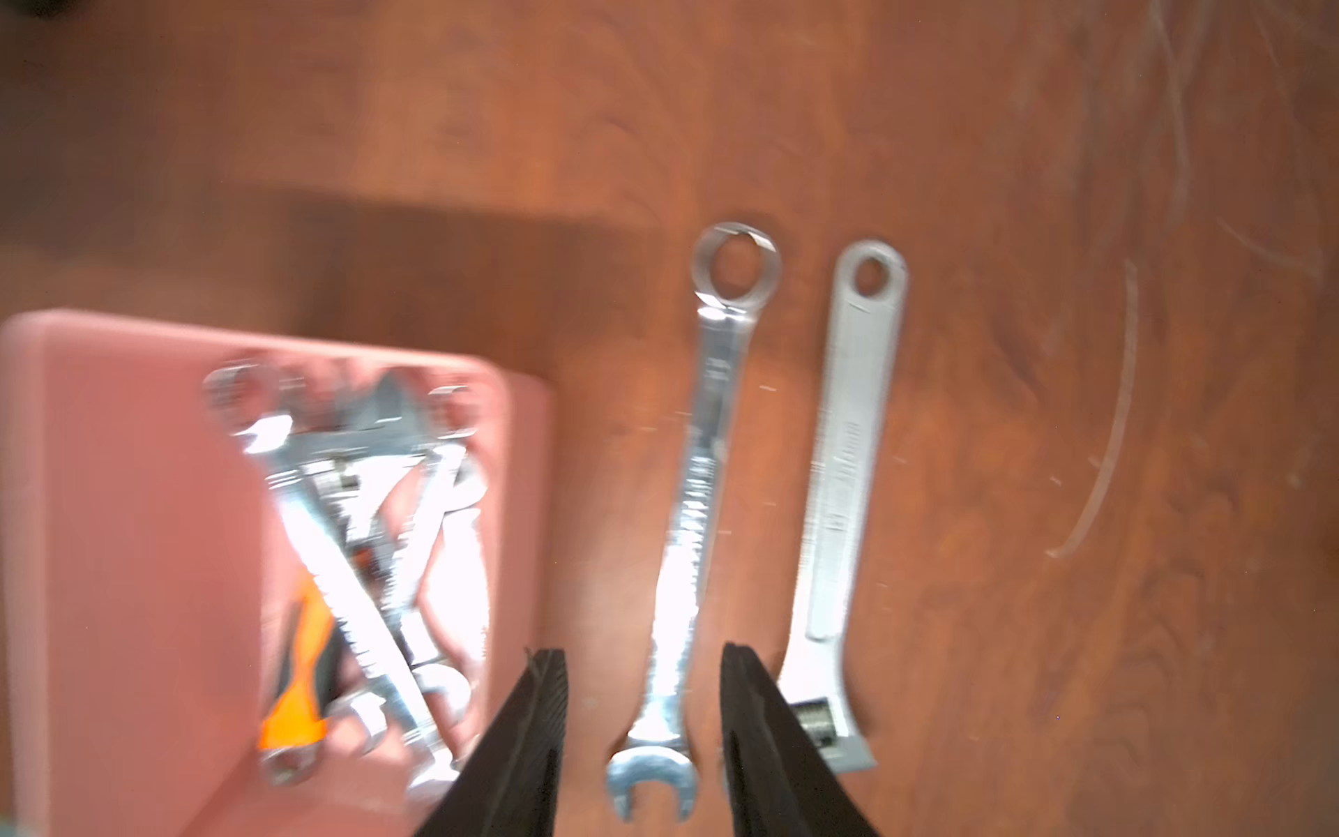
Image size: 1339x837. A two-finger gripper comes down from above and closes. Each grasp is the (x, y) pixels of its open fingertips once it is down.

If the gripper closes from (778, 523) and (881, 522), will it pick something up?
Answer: Yes

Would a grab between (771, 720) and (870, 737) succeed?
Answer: No

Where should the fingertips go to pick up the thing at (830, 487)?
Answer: [[779, 510], [885, 514]]

